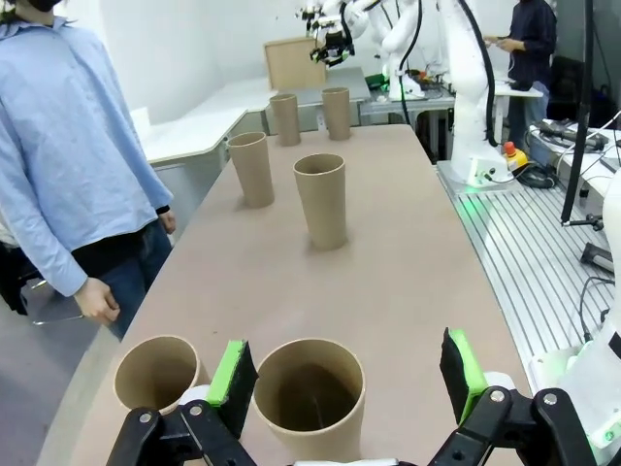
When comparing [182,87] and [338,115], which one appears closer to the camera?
[338,115]

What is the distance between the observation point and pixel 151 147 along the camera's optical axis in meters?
1.448

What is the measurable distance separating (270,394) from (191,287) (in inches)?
15.21

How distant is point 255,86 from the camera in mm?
2801

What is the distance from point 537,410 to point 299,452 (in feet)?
0.705

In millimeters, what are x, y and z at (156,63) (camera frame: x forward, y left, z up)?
(2152, 1111, 1267)

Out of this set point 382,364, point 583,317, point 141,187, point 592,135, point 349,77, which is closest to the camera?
point 382,364

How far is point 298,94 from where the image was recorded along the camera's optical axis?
7.310 feet

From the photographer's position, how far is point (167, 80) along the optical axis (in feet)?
7.623

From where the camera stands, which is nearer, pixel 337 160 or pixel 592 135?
pixel 337 160

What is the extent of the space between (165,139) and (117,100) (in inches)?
31.36

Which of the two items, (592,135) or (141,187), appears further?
(592,135)

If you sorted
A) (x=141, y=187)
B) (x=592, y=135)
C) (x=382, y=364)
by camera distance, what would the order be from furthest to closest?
(x=592, y=135) → (x=141, y=187) → (x=382, y=364)

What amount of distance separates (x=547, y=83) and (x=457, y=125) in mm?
1745

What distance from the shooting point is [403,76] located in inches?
80.82

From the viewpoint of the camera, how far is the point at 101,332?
1767 mm

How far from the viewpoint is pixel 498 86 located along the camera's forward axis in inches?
76.80

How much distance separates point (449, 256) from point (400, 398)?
0.934 feet

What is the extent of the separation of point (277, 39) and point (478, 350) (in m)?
3.636

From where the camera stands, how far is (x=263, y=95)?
2.419 meters

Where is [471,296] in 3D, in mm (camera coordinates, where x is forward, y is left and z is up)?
(496, -245, -88)

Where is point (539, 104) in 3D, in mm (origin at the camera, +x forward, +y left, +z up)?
(1951, -1590, 936)

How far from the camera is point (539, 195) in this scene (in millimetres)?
947
